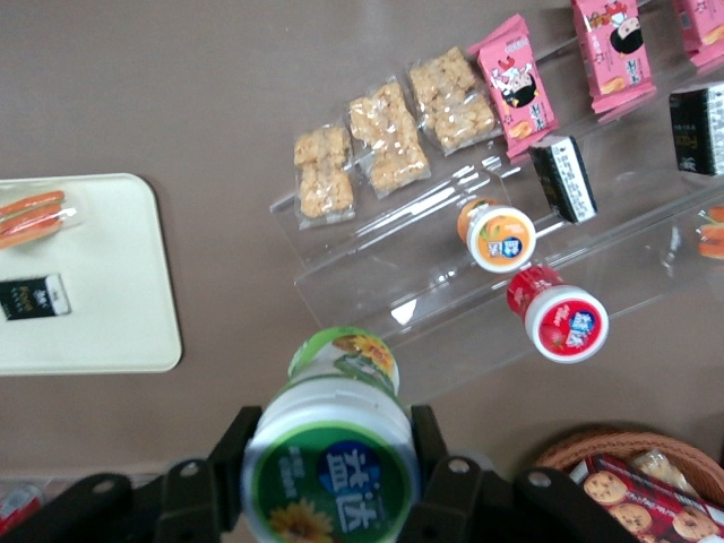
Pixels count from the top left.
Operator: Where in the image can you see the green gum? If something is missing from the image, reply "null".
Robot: (330, 453)
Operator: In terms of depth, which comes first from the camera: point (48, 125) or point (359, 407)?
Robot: Point (359, 407)
